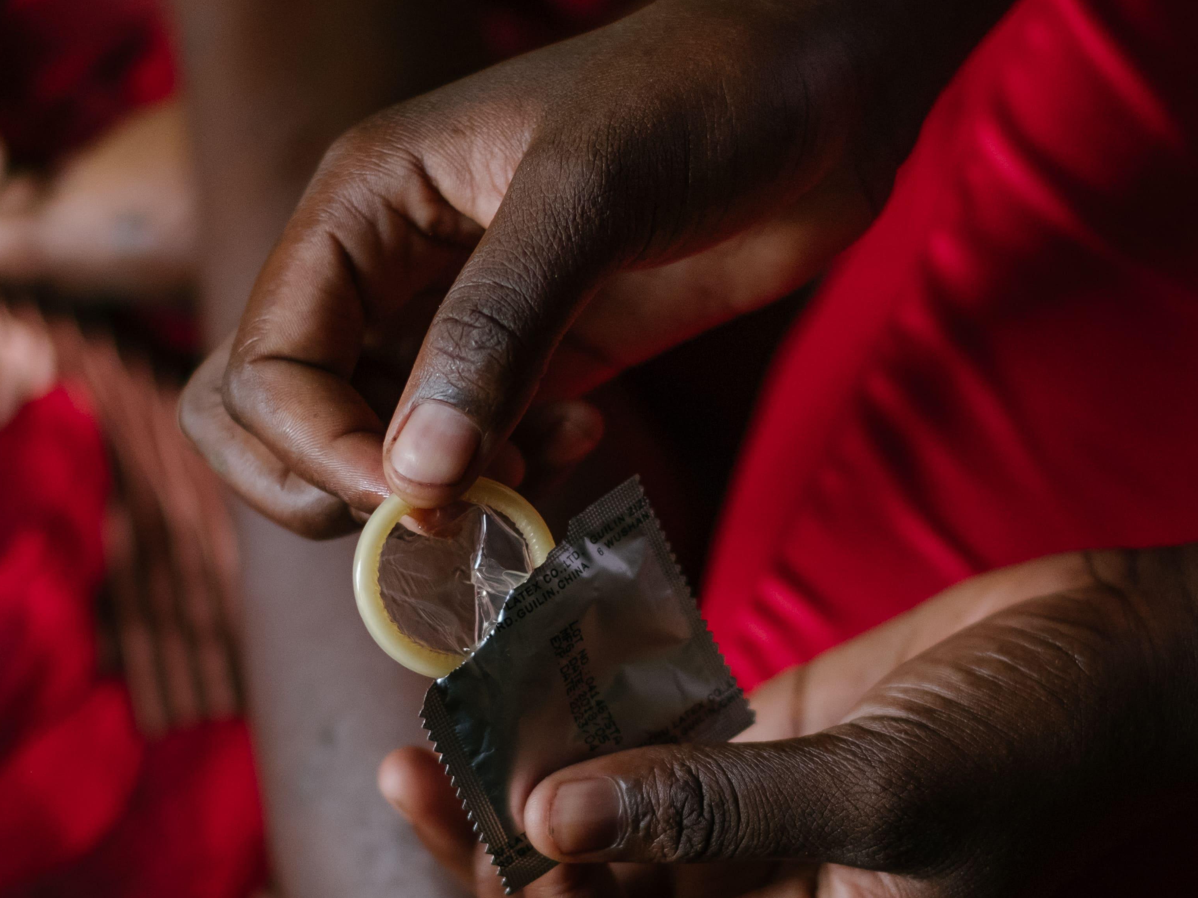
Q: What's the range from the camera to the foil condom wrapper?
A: 0.312 m.
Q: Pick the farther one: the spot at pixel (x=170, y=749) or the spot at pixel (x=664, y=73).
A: The spot at pixel (x=170, y=749).
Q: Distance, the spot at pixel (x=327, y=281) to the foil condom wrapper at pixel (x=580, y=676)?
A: 0.086 m.
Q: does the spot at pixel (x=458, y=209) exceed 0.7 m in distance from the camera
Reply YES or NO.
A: NO.
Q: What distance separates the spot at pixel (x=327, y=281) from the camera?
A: 0.343 m.
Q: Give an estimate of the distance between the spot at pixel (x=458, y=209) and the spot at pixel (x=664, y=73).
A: 0.044 m.
